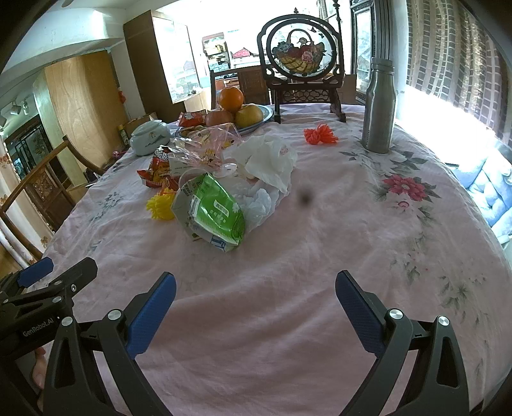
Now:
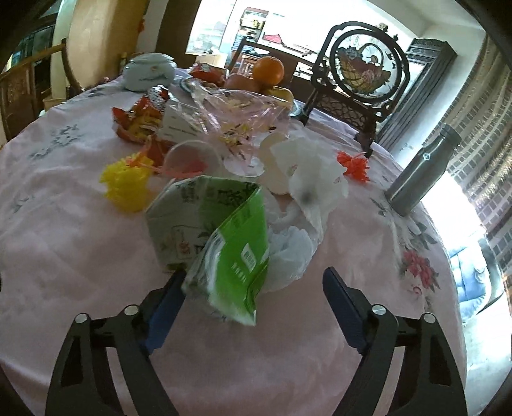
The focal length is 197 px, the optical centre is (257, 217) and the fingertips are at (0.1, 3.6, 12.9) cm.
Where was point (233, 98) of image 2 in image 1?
[204, 135]
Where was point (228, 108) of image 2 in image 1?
[200, 143]
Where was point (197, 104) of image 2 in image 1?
[183, 149]
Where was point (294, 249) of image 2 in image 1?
[256, 200]
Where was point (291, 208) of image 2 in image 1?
[257, 182]
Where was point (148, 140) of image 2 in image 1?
[166, 180]
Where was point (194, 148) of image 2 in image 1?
[192, 173]
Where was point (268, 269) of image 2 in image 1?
[244, 216]
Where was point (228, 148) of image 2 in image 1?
[208, 165]
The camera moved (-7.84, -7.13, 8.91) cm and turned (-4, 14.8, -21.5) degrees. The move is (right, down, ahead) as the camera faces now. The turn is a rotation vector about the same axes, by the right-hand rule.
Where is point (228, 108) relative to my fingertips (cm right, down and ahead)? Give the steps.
Same point in image 1: (200, 143)
Lens distortion: large, but it has little effect on this depth
With the camera's turn undone = (200, 143) rotated by (4, -14.8, 21.5) degrees = (177, 91)
Shift in x = 177 - 228 = -51 px
Pixels from centre = 177 - 257 = -80 px
Depth = (focal length × move right - pixels from centre × move ahead) / shift = (197 × (-7.84) - (-80) × 8.91) / (-51) = (-1544.48 - (-712.8)) / (-51) = -831.68 / (-51) = 16.3 cm
Right of the camera ≈ -2.7 cm
Down from the camera ≈ -10.3 cm
From the fingertips = (right, down, depth) - fingertips = (-2.7, -10.3, 16.3) - (0.1, 3.6, 12.9) = (-2.8, -13.9, 3.4) cm
Would closing now pinch that exact spot? no
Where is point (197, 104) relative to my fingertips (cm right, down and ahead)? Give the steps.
Same point in image 1: (183, 149)
Lens distortion: large, but it has little effect on this depth
With the camera's turn undone = (183, 149) rotated by (4, -14.8, 21.5) degrees = (155, 87)
Shift in x = 155 - 197 = -42 px
Pixels from centre = 155 - 257 = -102 px
Depth = (focal length × move right - pixels from centre × move ahead) / shift = (197 × (-7.84) - (-102) × 8.91) / (-42) = (-1544.48 - (-908.82)) / (-42) = -635.66 / (-42) = 15.1 cm
Right of the camera ≈ -5.4 cm
Down from the camera ≈ -10.2 cm
From the fingertips = (right, down, depth) - fingertips = (-5.4, -10.2, 15.1) - (0.1, 3.6, 12.9) = (-5.5, -13.8, 2.2) cm
Would closing now pinch that exact spot? no
